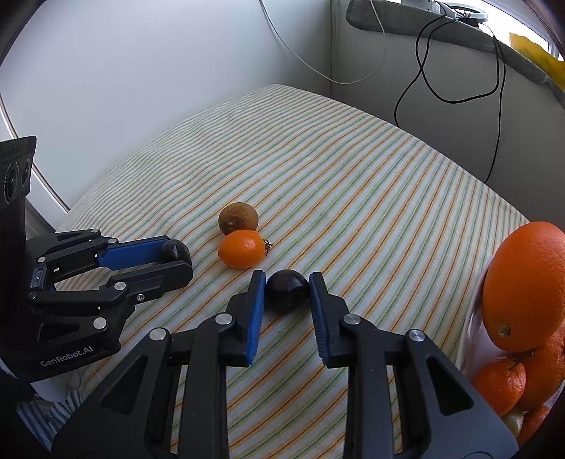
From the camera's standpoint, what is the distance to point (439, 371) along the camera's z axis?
47 mm

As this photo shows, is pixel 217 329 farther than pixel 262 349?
No

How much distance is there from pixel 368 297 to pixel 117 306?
0.446 ft

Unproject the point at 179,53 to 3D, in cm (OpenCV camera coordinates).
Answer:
(-14.7, -24.0, 20.9)

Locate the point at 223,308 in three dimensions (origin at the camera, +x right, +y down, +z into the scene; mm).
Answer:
(-35, 49, 118)

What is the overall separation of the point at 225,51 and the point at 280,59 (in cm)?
11.8

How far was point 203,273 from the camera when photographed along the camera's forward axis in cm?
13.3

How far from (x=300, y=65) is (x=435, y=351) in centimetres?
48.5

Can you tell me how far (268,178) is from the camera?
0.183 metres

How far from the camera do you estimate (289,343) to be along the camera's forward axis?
0.104 metres

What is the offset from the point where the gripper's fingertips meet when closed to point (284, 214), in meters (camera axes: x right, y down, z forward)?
(-0.001, -0.044, 0.029)

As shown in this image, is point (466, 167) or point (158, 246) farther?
point (466, 167)

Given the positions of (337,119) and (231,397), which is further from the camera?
(337,119)

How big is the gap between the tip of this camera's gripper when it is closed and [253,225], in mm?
43

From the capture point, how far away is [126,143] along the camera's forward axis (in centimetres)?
23.9

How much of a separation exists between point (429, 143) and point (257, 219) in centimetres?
41.4

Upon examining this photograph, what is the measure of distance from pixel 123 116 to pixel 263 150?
21.3cm

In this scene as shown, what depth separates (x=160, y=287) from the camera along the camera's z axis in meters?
0.103

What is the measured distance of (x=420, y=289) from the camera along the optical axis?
11.4 cm

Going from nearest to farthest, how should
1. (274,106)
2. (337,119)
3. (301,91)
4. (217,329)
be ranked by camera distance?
(217,329) < (337,119) < (274,106) < (301,91)

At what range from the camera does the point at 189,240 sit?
149mm

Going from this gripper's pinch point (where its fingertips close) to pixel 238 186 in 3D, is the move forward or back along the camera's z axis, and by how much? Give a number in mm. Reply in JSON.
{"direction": "forward", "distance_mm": 49}

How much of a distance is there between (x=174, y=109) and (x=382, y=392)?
14.35 inches

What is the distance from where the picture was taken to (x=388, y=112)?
0.385 meters

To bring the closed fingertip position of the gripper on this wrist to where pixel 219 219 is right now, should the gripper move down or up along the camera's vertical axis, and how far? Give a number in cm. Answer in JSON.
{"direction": "up", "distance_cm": 4.0}

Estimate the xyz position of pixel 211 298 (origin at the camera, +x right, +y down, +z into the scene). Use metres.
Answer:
(-0.044, 0.045, 0.122)

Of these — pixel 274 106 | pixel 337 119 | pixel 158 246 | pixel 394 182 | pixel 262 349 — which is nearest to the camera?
pixel 262 349
